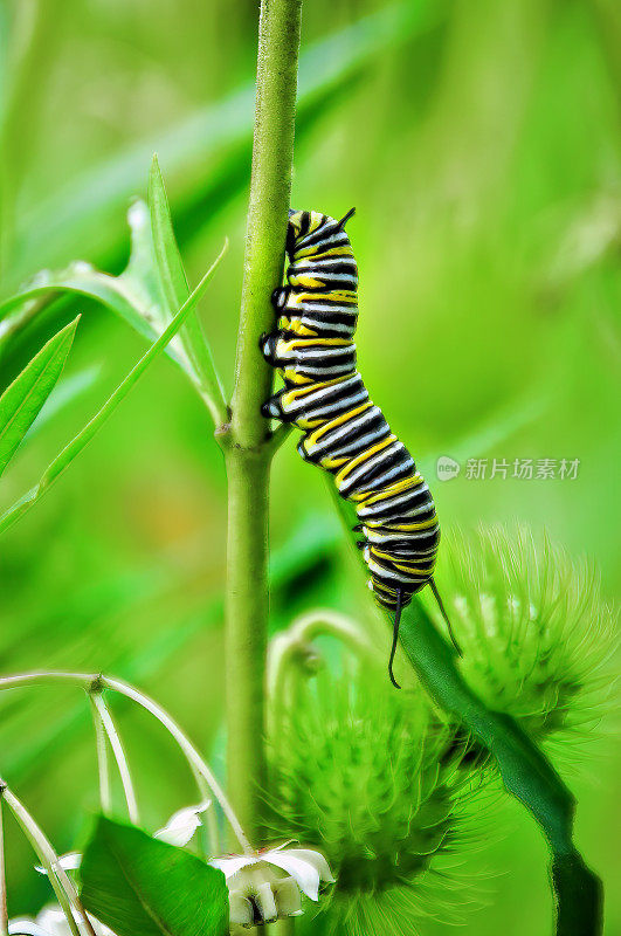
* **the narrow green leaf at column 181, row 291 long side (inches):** 1.2
